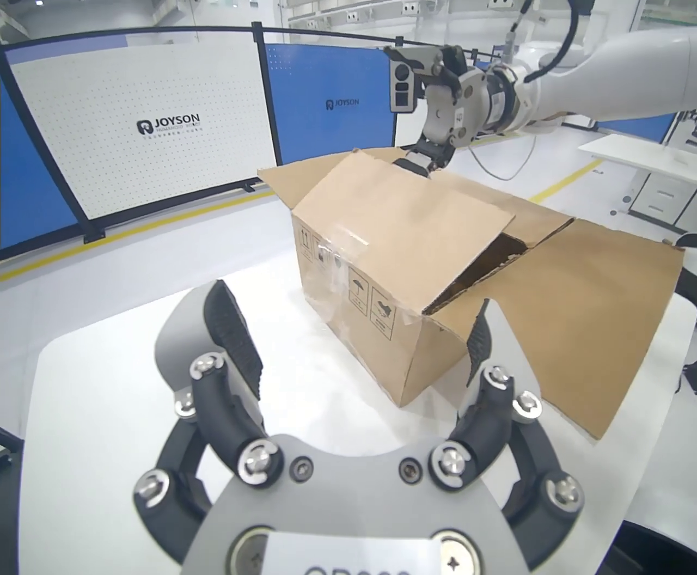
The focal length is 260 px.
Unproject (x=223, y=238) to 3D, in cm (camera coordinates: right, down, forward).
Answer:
(-91.0, -34.9, 177.7)

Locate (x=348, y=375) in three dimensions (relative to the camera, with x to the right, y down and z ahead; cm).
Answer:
(-0.8, 11.5, 34.0)

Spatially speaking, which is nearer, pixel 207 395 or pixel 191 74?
pixel 207 395

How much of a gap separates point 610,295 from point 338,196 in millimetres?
283

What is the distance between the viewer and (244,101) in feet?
6.357

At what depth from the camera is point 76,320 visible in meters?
1.188

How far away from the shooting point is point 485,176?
288.4cm

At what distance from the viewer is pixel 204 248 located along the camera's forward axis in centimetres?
167.3

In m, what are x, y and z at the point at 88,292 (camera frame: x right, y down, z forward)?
(-1.460, 0.020, 1.339)

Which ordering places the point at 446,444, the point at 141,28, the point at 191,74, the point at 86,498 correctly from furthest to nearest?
1. the point at 191,74
2. the point at 141,28
3. the point at 86,498
4. the point at 446,444

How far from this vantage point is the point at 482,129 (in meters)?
0.283

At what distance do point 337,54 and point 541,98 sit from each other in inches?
104.64

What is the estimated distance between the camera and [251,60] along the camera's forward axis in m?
1.816

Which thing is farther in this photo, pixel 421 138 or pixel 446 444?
pixel 421 138

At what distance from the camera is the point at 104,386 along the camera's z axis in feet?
1.040

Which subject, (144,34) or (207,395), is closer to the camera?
(207,395)

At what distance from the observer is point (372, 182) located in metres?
0.299

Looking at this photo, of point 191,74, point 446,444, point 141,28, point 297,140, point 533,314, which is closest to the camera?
point 446,444

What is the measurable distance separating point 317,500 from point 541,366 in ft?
0.550

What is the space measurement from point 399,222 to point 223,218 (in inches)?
82.03

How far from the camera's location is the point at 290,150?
7.778 feet

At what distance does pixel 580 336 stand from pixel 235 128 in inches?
98.33

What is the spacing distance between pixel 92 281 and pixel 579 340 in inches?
81.25
